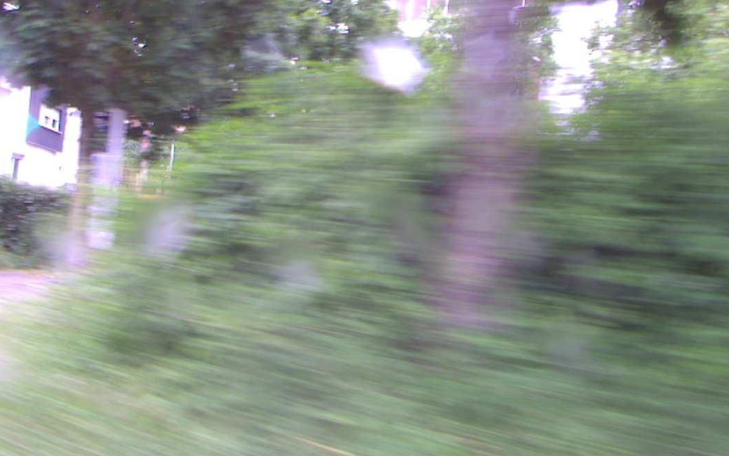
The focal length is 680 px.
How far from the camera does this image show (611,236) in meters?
2.99

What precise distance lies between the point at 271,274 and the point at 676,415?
1916mm

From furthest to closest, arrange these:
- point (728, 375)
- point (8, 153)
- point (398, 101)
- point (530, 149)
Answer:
point (8, 153)
point (398, 101)
point (530, 149)
point (728, 375)

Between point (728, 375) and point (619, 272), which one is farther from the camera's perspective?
point (619, 272)

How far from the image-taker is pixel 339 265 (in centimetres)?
308

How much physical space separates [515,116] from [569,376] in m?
1.10

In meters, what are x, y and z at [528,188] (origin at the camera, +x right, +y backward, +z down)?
(0.75, -3.23, -0.17)

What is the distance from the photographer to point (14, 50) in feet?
32.2

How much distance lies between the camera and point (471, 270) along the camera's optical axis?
2.92 m

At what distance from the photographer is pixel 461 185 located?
9.88 feet

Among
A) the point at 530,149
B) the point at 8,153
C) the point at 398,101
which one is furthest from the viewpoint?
the point at 8,153

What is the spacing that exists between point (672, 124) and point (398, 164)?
4.31 ft

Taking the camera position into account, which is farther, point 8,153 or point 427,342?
point 8,153

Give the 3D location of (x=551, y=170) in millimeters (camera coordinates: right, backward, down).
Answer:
(912, -3426, -268)

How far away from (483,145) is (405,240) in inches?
23.2

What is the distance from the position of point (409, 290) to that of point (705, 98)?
1587 mm

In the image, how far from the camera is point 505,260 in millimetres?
2962

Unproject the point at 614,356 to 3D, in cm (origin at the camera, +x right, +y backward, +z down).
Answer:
(113, -315, 57)

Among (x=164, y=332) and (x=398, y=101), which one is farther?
(x=398, y=101)

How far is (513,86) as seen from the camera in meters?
2.98

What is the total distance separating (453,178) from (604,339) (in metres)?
0.93

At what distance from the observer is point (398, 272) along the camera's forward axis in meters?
2.99

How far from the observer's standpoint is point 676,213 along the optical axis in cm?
322
